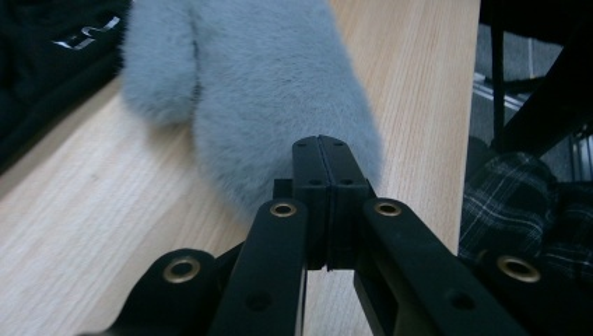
Guess how far the fur near (267, 91) is from the lens.
around 0.119 meters
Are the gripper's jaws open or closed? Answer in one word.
Closed
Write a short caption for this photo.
Gripper over a fluffy grey item on a table
Point (206, 84) or point (368, 136), which one's closer?
point (206, 84)
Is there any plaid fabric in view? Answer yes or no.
Yes
distance camera point (49, 258)
around 0.111 meters
